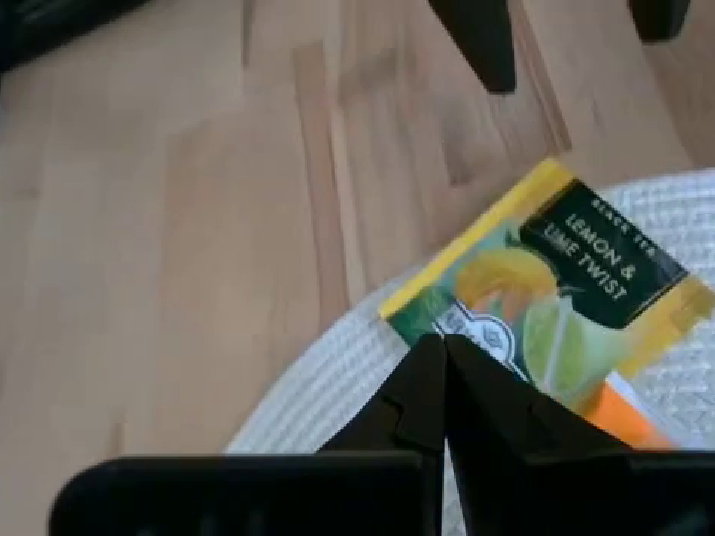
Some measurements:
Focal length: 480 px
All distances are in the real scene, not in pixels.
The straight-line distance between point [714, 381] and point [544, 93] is 107 millimeters.
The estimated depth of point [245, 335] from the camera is 185 millimeters.
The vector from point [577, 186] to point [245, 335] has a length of 128 millimeters.
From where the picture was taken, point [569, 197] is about 145 millimeters away.
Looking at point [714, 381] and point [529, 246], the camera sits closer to point [714, 381].
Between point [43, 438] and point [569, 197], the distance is 226 millimeters.
